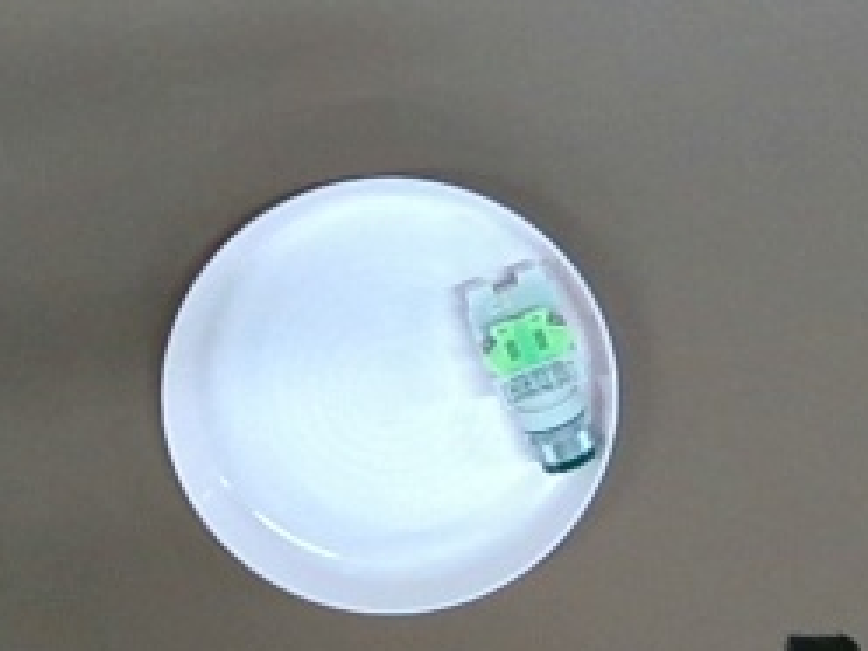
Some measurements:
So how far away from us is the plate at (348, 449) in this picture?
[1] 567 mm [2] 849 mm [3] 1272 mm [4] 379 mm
1
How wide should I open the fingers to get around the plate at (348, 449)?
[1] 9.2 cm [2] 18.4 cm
2
